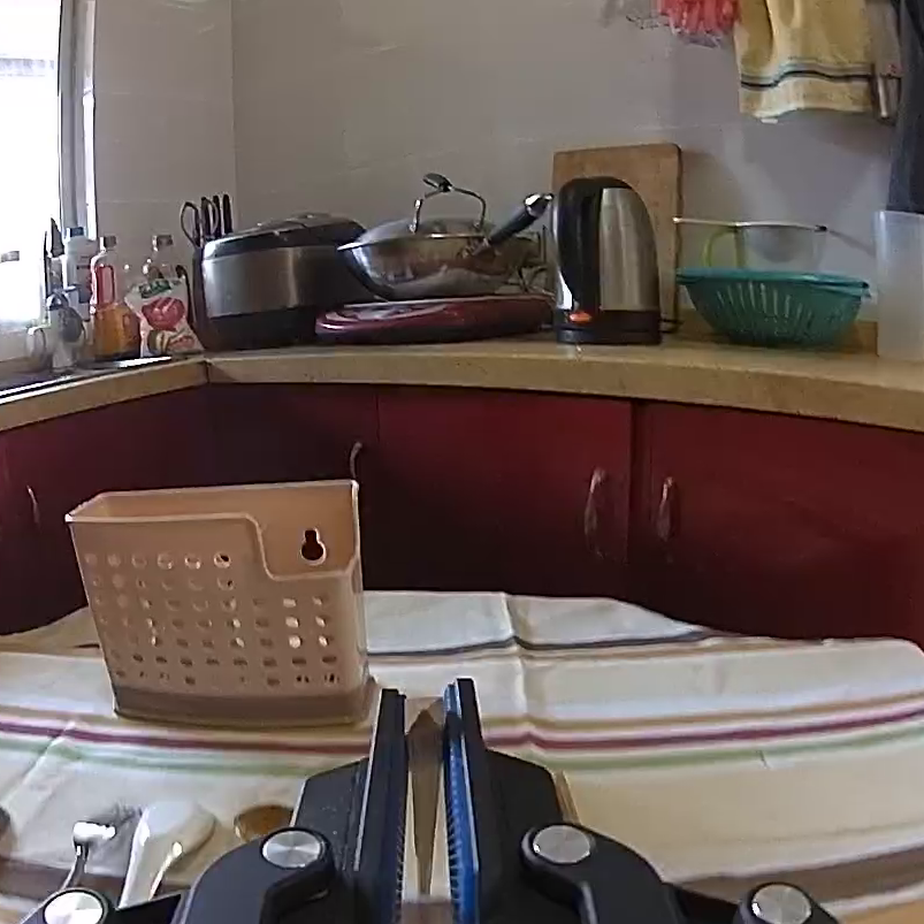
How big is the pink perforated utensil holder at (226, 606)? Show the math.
Actual size ~ 15.8 cm
Edges: (214, 486), (227, 726)
Size in pixels = sqrt((227 - 214)**2 + (726 - 486)**2) = 240 px
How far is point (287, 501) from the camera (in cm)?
44.8
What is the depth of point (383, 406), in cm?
90.4
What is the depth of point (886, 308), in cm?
79.8
